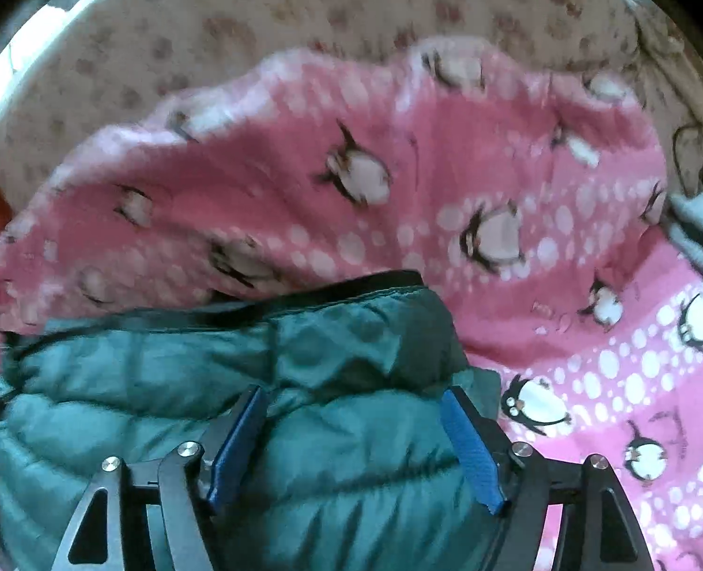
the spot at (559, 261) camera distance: 18.0 cm
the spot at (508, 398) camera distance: 17.3 cm
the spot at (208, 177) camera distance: 17.4 cm
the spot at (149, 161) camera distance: 15.7 cm
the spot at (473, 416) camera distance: 8.5 cm
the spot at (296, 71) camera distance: 14.9 cm
